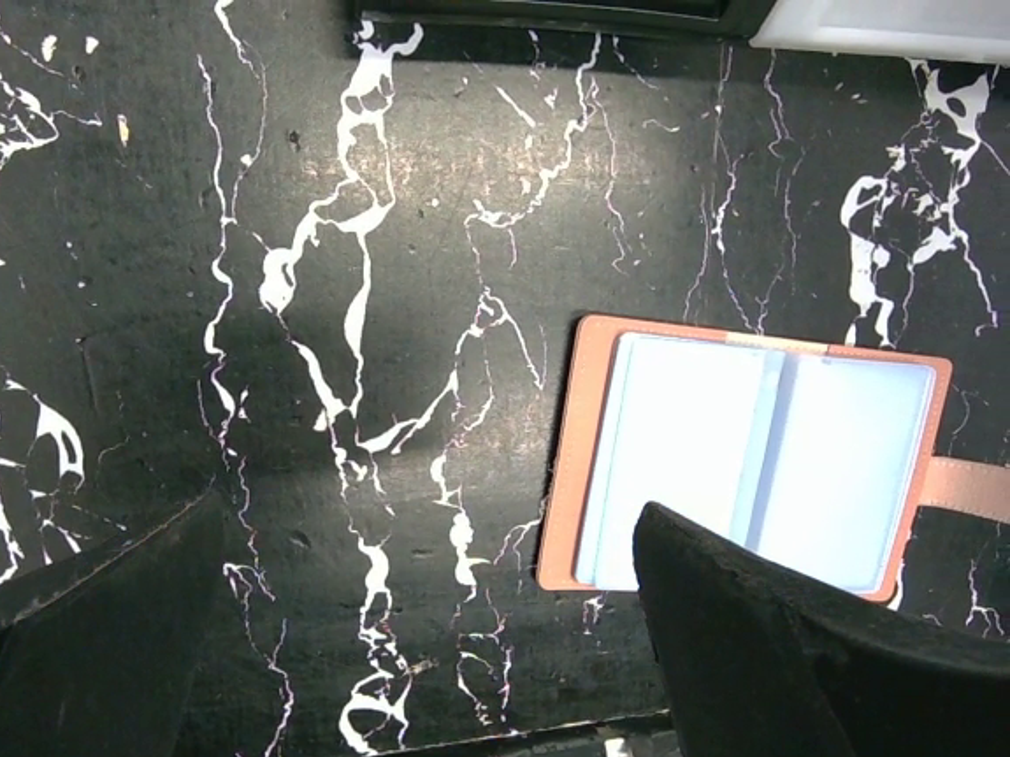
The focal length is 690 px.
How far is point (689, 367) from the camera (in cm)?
24.9
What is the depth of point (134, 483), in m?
0.232
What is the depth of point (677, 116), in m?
0.236
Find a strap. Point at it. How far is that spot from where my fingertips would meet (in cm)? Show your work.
Where the fingertips would meet: pixel (427, 514), depth ~ 14.9 cm
Strap: pixel (958, 483), depth ~ 28.1 cm
Forward = object depth - fingertip depth = 28.1 - 14.9 = 13.2 cm
Right of the fingertips ~ 21.8 cm
Down from the fingertips ~ 0.5 cm
Distance = sqrt(forward**2 + right**2 + down**2) = sqrt(13.2**2 + 21.8**2 + 0.5**2) = 25.5 cm
